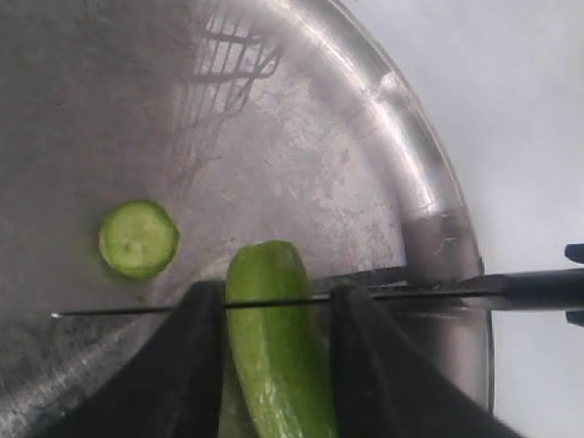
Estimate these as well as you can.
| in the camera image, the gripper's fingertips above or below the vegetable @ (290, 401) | above |
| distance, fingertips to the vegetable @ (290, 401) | 0.03 m |
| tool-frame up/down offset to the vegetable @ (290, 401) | down 0.03 m |
